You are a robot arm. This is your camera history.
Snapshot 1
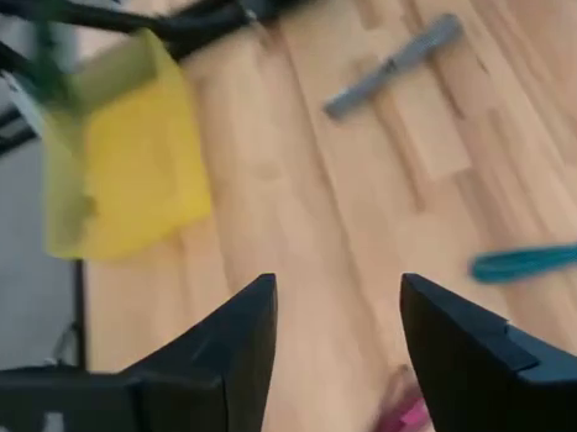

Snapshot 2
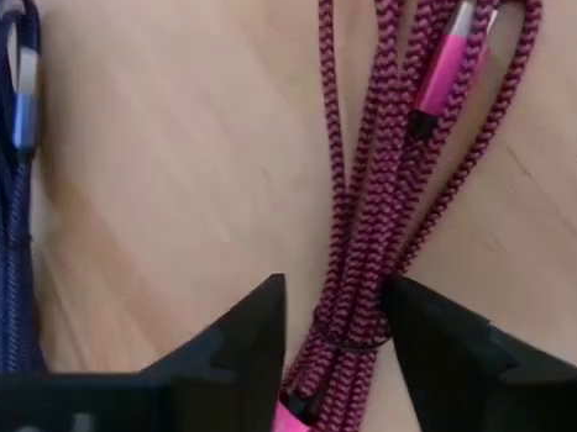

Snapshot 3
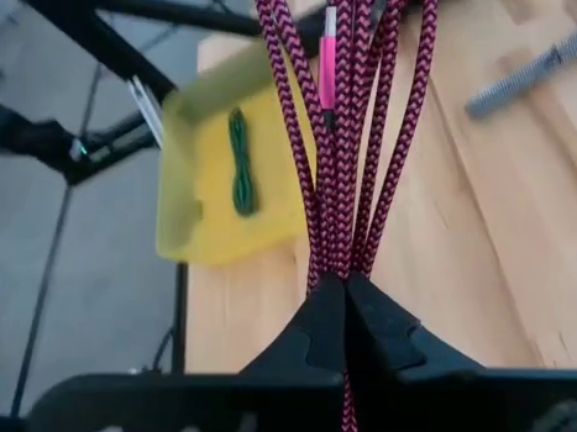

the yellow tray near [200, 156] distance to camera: 22.7 in
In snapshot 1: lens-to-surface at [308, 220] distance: 16.6 in
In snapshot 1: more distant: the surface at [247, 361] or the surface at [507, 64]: The surface at [507, 64]
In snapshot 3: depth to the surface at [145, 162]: 86.2 in
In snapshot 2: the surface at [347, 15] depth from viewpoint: 3.6 in
